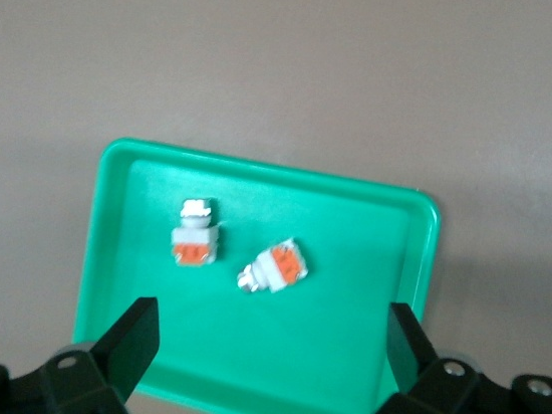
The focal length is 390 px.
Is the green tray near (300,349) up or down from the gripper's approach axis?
down
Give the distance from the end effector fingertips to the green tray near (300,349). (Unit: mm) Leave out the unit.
252
